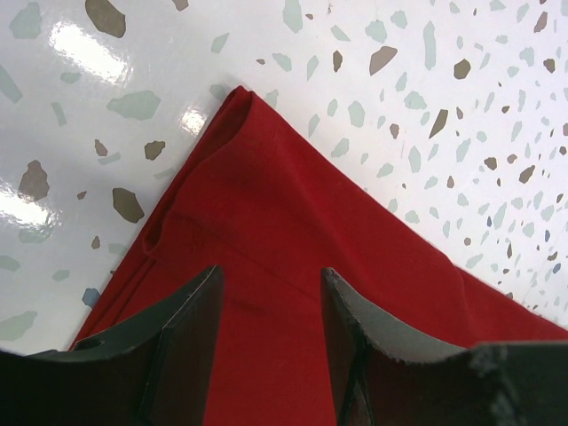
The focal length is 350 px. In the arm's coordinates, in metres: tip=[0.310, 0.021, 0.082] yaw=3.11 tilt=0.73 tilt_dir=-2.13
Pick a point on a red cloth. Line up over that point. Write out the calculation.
Red cloth: at (257, 206)
Going straight down, the gripper lands at: (230, 235)
Gap right in the image ≈ 0.017 m
Gap up in the image ≈ 0.017 m
Image right, in the arm's axes = (cos(yaw), sin(yaw)) = (cos(3.11), sin(3.11)) = (-1.000, 0.032)
Image up, in the arm's axes = (-sin(yaw), cos(yaw)) = (-0.032, -1.000)
Move = gap right · image right + gap up · image up = 0.017 · (-1.000, 0.032) + 0.017 · (-0.032, -1.000) = (-0.018, -0.016) m
Target = tip + move = (0.310, 0.021) + (-0.018, -0.016) = (0.292, 0.005) m
Distance to move = √((-0.018)² + (-0.016)²) = 0.024 m
Lined up to begin with (within 0.02 m)? 0.024 ≥ 0.02, so no
